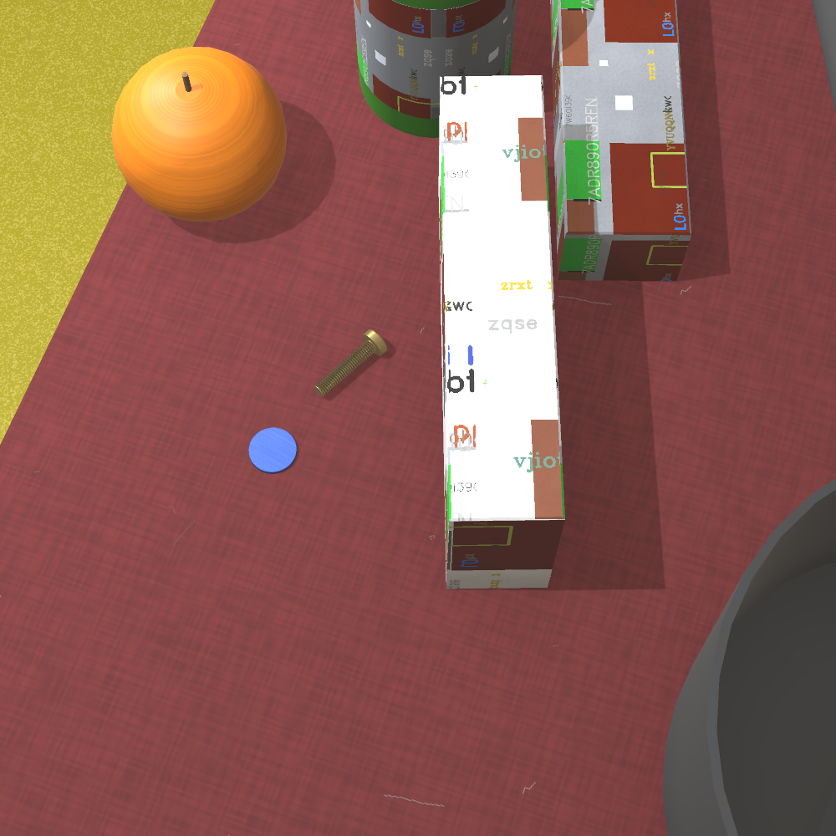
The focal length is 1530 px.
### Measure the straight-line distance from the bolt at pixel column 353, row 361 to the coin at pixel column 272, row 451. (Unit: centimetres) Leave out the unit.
4.9

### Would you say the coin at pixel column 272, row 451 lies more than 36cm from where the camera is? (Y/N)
Y

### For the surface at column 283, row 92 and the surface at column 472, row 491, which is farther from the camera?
surface at column 283, row 92

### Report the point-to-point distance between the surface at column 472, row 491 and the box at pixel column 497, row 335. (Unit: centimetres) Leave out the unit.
6.0

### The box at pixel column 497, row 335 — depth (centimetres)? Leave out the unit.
54.6

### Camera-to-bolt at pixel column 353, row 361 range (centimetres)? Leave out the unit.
62.7

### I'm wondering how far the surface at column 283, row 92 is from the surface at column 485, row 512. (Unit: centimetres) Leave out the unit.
25.7

